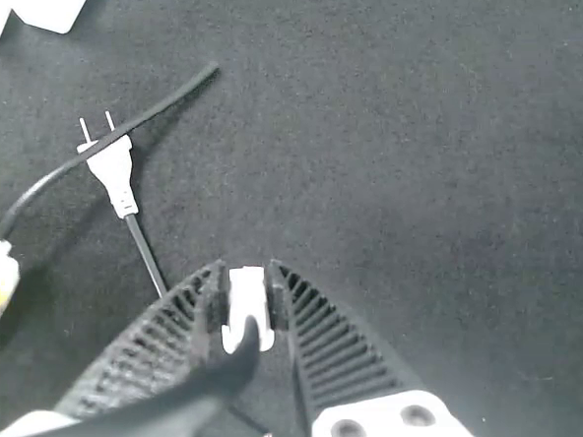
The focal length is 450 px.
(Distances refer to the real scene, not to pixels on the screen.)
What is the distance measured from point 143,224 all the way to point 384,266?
113mm

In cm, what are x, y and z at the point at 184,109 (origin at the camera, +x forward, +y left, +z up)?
(22.2, 5.3, 5.4)

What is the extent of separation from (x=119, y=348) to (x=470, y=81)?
0.194 meters

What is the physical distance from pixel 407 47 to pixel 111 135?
150mm

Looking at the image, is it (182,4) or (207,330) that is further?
(182,4)

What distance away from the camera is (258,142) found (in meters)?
0.215

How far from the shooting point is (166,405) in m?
0.077

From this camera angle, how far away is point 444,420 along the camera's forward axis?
82 mm

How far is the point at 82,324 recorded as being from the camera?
201mm

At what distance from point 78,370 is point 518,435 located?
18.5 cm

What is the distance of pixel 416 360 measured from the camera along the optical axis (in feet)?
0.619

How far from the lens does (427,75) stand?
0.218 meters

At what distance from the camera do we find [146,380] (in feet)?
0.297

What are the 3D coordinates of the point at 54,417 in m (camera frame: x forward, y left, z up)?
(0.079, 0.042, -0.036)

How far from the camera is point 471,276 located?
0.195m

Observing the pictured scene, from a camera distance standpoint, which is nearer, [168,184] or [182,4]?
[168,184]

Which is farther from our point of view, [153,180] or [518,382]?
[153,180]
